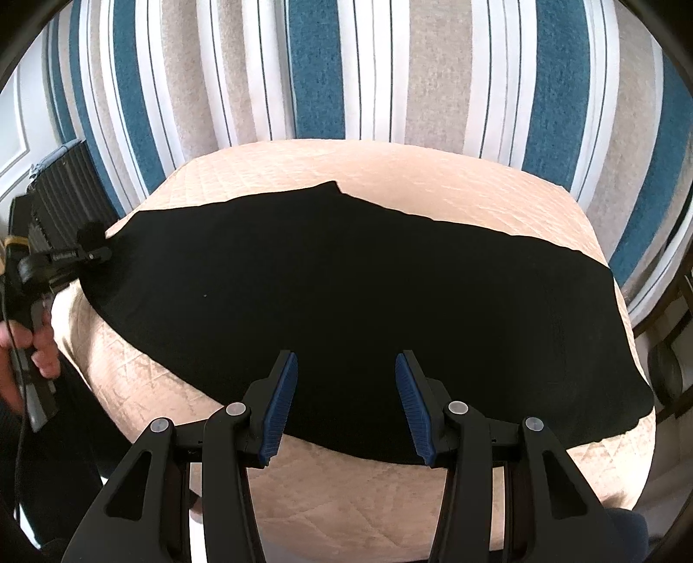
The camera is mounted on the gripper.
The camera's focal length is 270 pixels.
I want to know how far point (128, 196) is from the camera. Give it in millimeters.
~815 millimeters.
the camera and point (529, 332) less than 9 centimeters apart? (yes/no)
No.
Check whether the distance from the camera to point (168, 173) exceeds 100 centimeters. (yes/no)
No.
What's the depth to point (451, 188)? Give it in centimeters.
~30.8 centimeters.
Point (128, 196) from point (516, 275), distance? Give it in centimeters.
~130.8 centimeters.
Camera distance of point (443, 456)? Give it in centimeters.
~6.1 centimeters.
